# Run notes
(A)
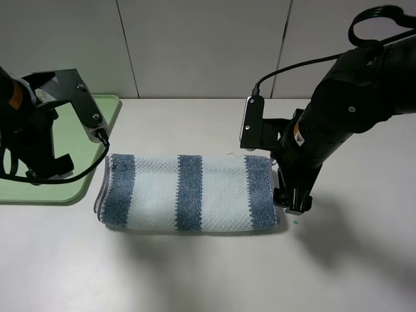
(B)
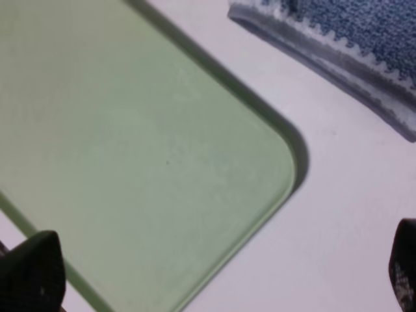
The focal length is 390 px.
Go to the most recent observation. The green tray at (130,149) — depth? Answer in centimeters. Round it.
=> about 34 cm
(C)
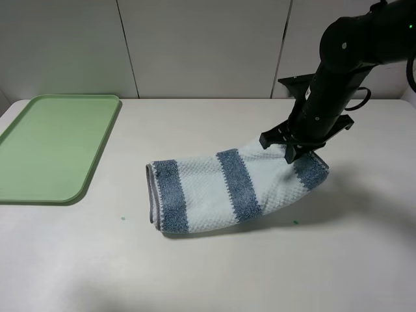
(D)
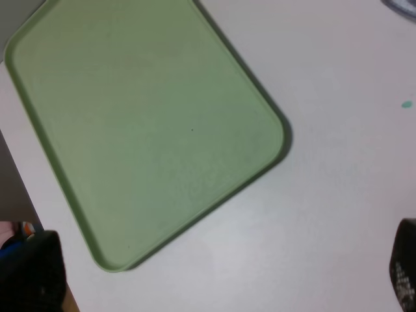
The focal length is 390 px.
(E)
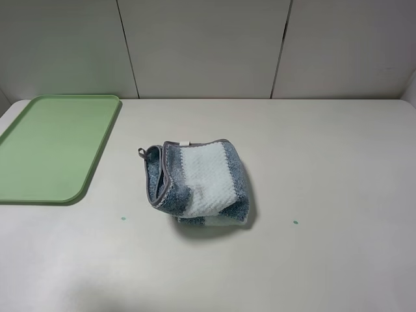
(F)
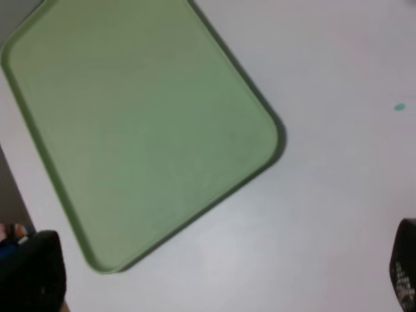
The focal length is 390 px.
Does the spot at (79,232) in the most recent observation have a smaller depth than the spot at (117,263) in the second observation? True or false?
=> false
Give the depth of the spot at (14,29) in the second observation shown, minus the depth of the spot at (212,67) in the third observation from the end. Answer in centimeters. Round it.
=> -9 cm
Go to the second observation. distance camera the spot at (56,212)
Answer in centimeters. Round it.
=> about 40 cm
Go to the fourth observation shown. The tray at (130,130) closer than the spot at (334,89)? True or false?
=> false
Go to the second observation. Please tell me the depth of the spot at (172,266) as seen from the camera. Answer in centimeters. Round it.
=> about 35 cm
